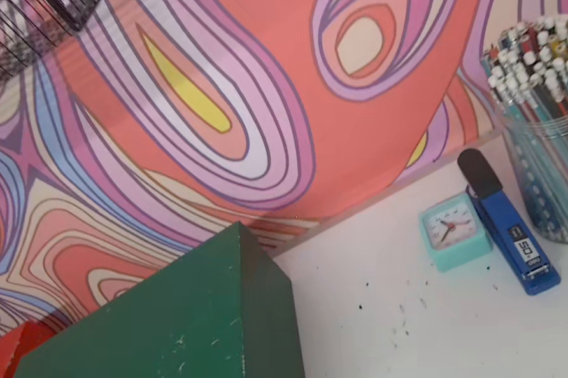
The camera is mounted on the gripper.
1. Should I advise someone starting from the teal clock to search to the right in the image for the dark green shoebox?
No
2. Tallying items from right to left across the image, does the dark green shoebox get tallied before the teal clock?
No
